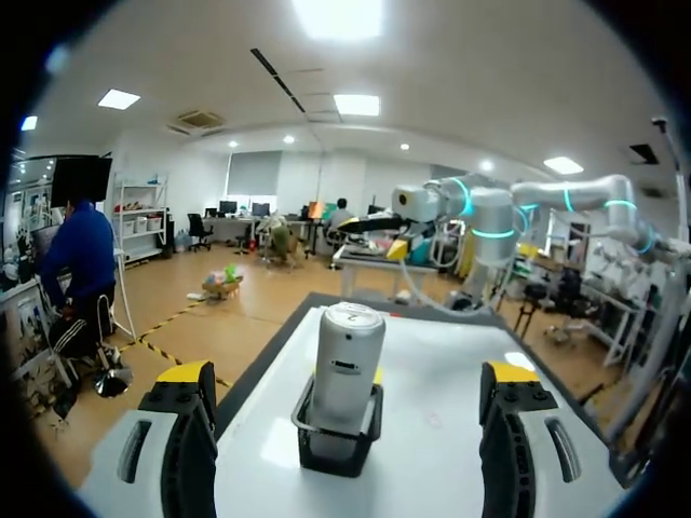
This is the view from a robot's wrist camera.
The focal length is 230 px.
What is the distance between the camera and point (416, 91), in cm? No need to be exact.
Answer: Its depth is about 204 centimeters.
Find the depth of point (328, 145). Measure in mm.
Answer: I'd say 4380 millimeters.
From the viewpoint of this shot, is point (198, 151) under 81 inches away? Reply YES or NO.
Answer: NO
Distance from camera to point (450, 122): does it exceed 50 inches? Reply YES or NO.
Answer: YES
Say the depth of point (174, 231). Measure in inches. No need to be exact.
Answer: 152 inches, roughly.
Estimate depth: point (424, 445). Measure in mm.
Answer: Approximately 224 millimeters.
